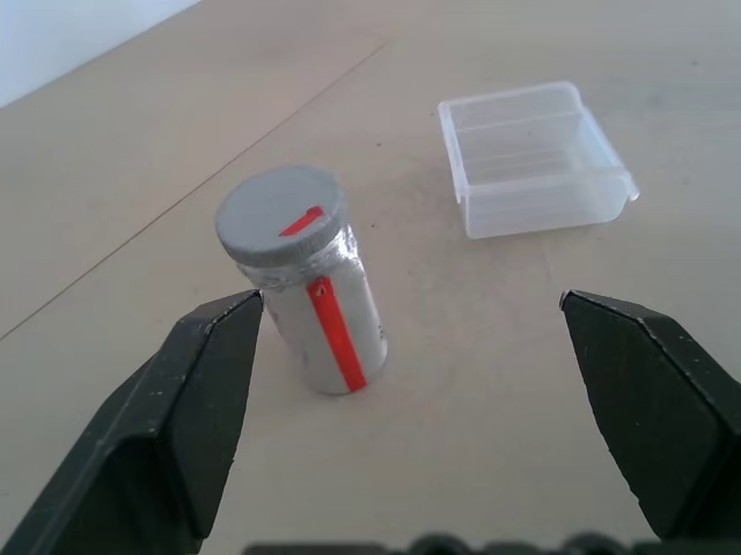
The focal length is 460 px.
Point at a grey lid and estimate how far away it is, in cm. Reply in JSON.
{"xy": [281, 216], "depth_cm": 16.5}
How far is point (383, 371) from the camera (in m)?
0.233
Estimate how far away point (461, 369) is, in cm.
22.5
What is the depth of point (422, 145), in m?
0.346
